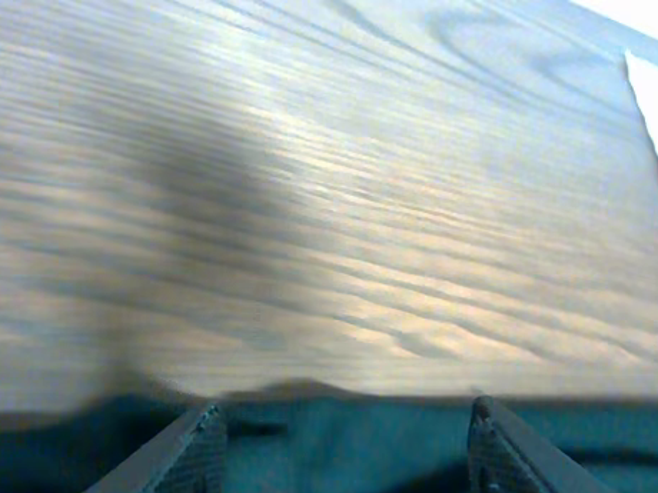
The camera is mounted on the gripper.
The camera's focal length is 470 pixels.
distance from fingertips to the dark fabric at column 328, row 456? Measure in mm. About 126 mm.
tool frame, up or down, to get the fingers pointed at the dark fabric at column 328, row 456 Down.
